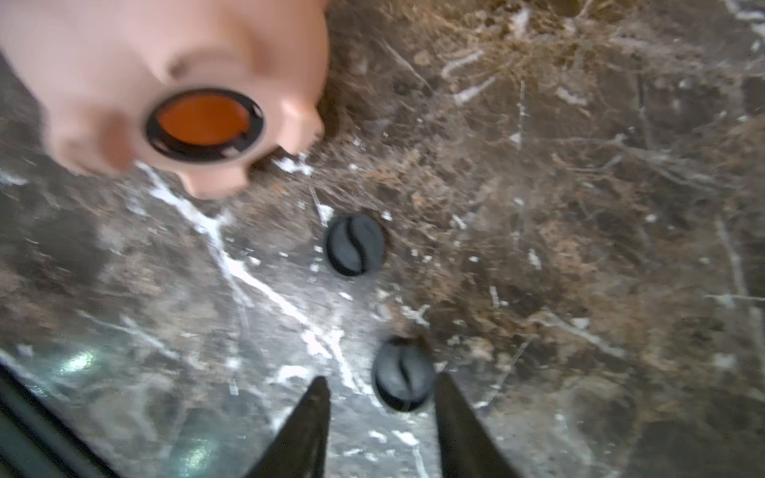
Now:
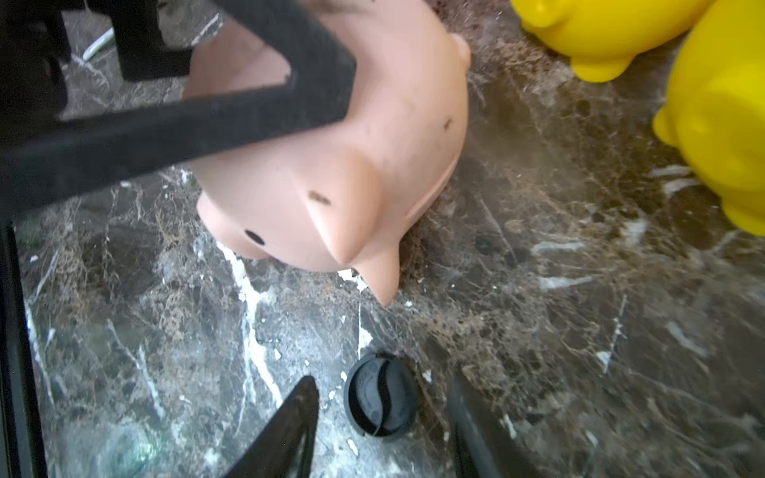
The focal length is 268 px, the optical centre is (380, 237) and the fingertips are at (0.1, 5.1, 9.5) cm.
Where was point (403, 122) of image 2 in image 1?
out of view
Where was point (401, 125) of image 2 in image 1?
out of view
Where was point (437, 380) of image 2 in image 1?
[395, 215]
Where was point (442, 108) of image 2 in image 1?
out of view
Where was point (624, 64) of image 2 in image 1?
out of view
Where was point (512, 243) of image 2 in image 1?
[424, 74]
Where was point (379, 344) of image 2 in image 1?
[339, 211]
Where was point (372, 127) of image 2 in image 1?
out of view
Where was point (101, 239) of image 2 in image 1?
[27, 245]
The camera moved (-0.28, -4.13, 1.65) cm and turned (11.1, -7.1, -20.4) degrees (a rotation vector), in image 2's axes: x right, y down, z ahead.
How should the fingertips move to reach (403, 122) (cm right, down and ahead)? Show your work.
Same point in image 1: out of view, so can't triangulate
Depth by eye ≈ 7.9 cm
Right of the camera ≈ 0.7 cm
Down from the camera ≈ -3.2 cm
From the fingertips = (right, down, depth) - fingertips = (0.7, -3.2, 7.9) - (0.1, 5.1, 9.5) = (0.6, -8.3, -1.6) cm
If I closed now, would that point be between the fingertips? no
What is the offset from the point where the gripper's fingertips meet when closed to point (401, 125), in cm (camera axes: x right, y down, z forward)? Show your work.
Same point in image 1: out of view, so can't triangulate
Depth by eye ≈ 7.9 cm
Right of the camera ≈ 0.6 cm
Down from the camera ≈ -3.1 cm
From the fingertips = (right, down, depth) - fingertips = (0.6, -3.1, 7.9) - (0.1, 5.1, 9.5) = (0.5, -8.2, -1.6) cm
If I closed now, would that point be between the fingertips? no
